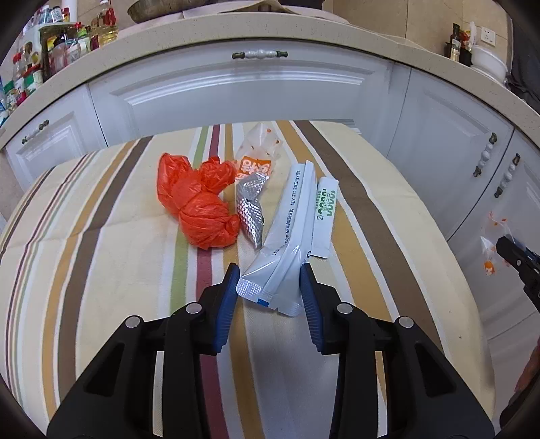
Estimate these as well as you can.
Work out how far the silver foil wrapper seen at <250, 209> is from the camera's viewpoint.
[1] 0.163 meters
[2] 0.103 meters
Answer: 1
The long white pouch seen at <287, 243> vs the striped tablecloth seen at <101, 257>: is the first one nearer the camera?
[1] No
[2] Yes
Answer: 2
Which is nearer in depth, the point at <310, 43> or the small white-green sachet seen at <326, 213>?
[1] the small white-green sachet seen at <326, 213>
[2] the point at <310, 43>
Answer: 1
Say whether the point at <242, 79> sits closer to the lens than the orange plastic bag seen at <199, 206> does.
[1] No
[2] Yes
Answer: 1
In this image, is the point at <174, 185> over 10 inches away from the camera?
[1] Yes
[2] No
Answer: 2
